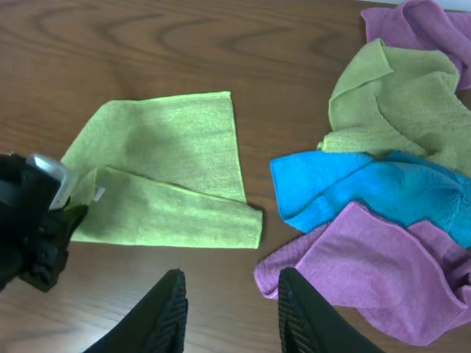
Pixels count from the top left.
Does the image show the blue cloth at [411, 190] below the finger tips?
No.
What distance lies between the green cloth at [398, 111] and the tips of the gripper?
Approximately 387 millimeters.
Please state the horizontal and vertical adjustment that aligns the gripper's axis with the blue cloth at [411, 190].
Right by 215 millimeters, then down by 101 millimeters.
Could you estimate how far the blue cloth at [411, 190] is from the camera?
Approximately 375 millimeters.
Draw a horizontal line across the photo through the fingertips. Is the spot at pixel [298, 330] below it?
Yes.
